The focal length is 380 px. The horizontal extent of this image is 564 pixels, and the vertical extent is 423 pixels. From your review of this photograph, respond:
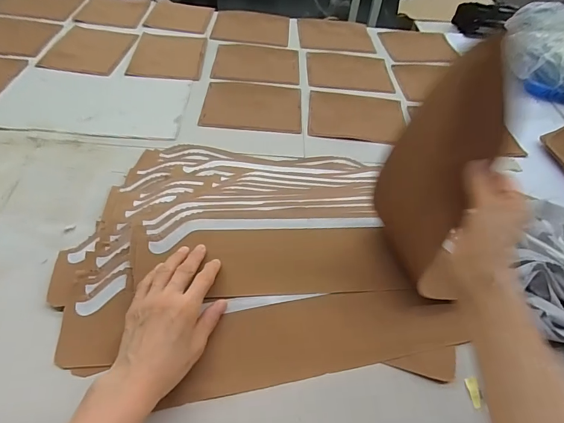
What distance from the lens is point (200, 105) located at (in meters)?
0.723

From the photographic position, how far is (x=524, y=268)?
1.510 ft

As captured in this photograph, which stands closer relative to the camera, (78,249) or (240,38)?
(78,249)

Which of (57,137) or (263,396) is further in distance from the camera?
(57,137)

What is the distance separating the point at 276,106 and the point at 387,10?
1.982m

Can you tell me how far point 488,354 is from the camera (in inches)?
12.29

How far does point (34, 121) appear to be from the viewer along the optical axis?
0.654 meters

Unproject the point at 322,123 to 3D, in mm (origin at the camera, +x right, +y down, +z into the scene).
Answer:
(74, -160, 699)

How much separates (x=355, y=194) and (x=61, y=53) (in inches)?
26.77

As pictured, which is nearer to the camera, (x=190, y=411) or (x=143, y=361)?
(x=143, y=361)

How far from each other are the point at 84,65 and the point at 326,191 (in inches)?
22.61

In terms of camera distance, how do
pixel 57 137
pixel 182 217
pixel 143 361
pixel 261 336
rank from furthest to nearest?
1. pixel 57 137
2. pixel 182 217
3. pixel 261 336
4. pixel 143 361

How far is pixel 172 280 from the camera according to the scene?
1.276ft

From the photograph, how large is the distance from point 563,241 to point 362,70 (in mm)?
537

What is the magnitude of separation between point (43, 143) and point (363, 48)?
729 mm

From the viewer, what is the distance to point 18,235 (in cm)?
48.0

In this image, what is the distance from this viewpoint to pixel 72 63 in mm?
759

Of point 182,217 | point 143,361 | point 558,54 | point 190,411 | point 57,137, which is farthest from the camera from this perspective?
point 558,54

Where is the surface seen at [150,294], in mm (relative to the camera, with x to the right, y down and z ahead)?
(-129, 81, 376)

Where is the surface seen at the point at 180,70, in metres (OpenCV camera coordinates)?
(-0.210, -0.291, 0.791)

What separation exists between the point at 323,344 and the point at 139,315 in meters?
0.200

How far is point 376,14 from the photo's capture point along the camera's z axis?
7.034 ft

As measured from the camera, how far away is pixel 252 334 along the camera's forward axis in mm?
422
